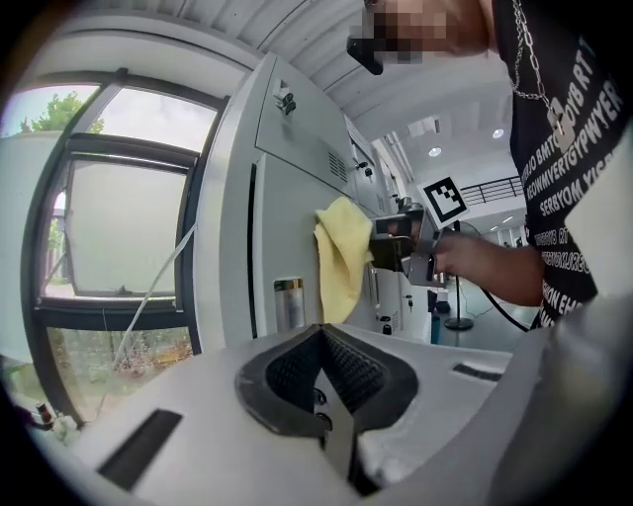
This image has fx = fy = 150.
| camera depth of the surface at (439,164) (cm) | 506.1 |
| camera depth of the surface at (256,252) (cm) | 14.7 |
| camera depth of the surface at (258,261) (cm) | 14.4 |
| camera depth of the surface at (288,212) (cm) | 18.4 |
